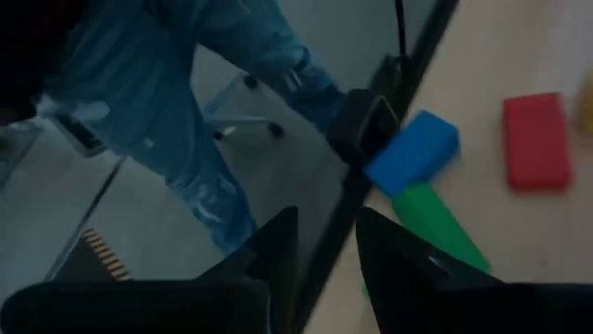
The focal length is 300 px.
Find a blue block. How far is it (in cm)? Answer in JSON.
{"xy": [412, 153], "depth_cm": 20.0}
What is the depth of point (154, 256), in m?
1.245
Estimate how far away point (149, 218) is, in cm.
135.7
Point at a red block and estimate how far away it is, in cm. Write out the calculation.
Pixel: (536, 139)
Edge pixels: (532, 94), (540, 191)
Size in pixels = sqrt((540 - 532)^2 + (191 - 94)^2) = 97 px
Actual size ≈ 6.3 cm
Depth = focal length * actual size / size in pixels = 300 * 6.3 / 97 = 19.5 cm
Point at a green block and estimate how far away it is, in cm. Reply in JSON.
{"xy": [440, 227], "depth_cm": 17.4}
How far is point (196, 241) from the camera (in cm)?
117.8
